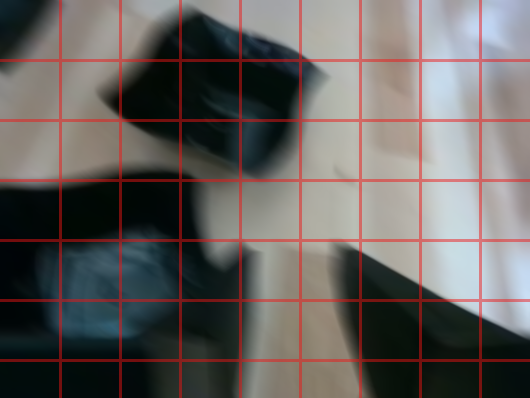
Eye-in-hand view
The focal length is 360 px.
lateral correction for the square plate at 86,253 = left: 0.091 metres
